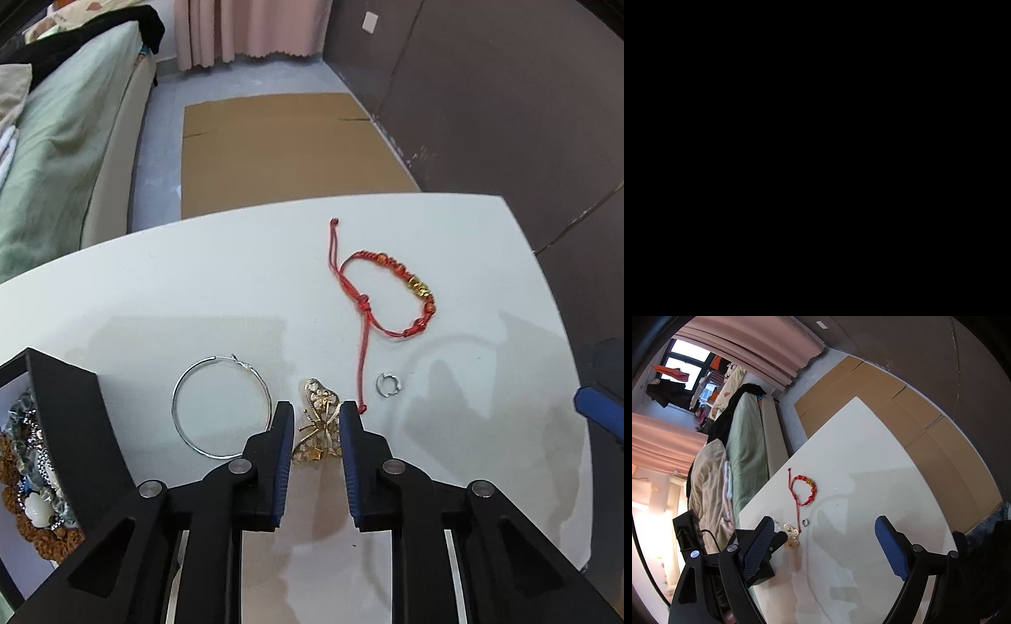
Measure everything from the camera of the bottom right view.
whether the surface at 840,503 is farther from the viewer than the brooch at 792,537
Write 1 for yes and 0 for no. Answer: 0
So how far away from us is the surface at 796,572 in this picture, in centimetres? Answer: Depth: 20.4 cm.
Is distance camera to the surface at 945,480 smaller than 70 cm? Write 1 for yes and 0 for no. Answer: 1
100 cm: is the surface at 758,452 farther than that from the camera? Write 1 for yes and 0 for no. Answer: 0
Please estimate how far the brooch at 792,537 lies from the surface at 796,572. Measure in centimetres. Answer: My estimate is 6.3 cm.
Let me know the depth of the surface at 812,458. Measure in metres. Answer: The surface at 812,458 sits about 0.229 m away.
